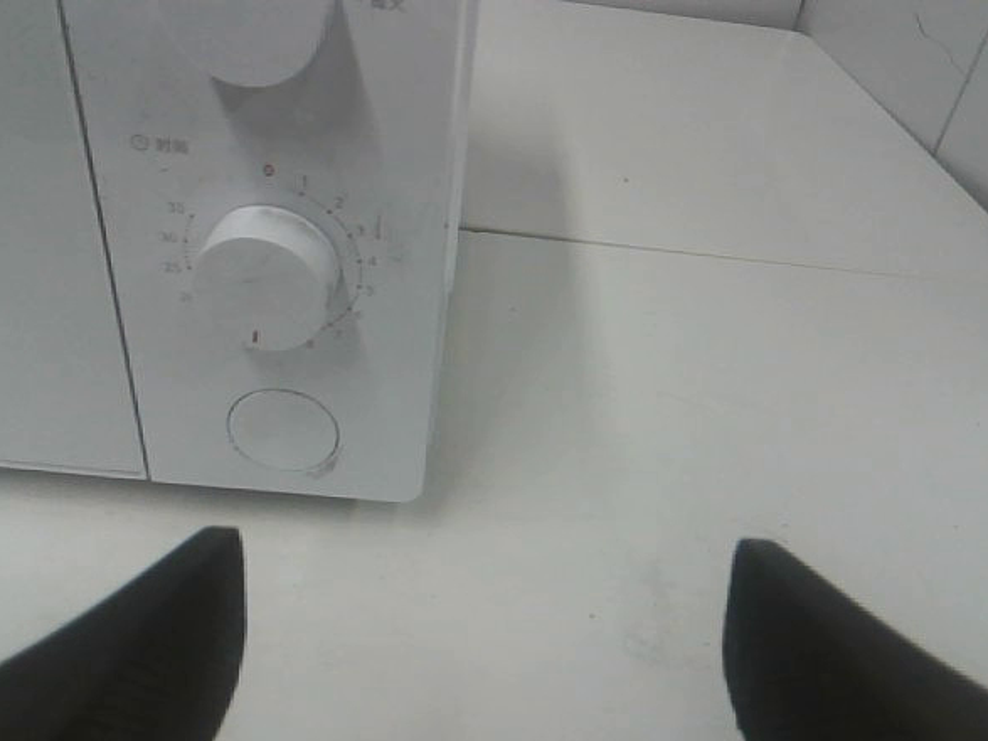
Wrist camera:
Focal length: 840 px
Is the timer knob at <265, 278> to your left, gripper-wise? (Y/N) -> Y
The round door button at <281, 430>: nearer than 0.1 m to the end effector's fingertips? (Y/N) -> N
distance from camera to the timer knob at <265, 278>? Measure in m. -> About 0.222 m from the camera.
Should the arm shift up or down, in the image from its camera, to be aimed at the timer knob at <265, 278>? -> The gripper should go up.
